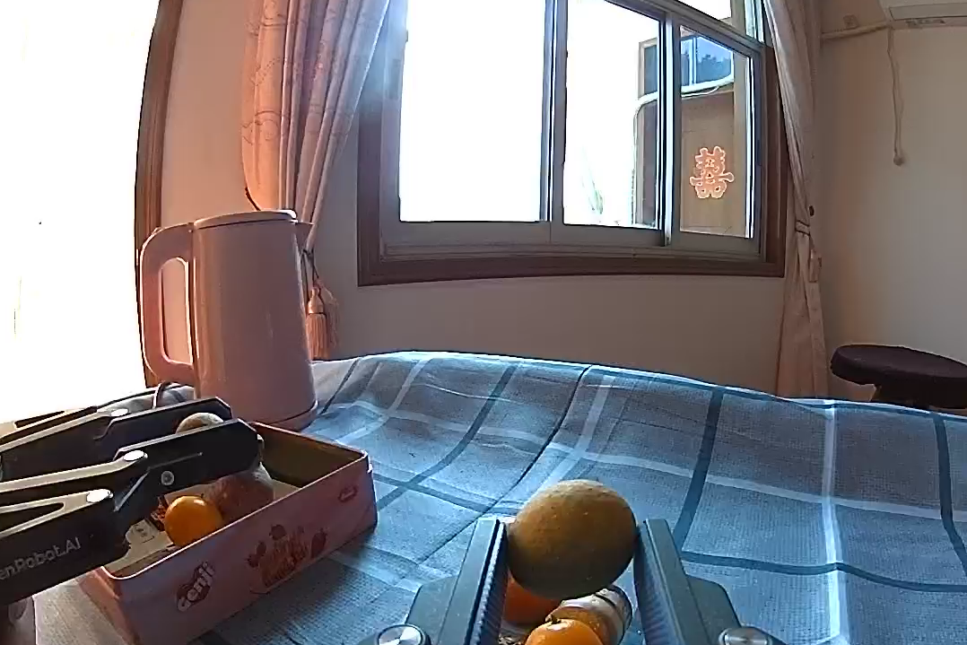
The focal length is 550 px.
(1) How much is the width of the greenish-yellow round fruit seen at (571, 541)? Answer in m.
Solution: It measures about 0.03 m.
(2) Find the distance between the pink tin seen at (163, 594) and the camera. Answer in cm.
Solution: About 20 cm.
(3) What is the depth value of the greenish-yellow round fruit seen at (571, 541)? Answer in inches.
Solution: Roughly 4 in from the viewpoint.
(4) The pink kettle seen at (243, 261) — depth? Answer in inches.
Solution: I'd say 18 in.
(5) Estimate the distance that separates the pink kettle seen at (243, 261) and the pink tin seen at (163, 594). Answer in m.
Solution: I get 0.37 m.
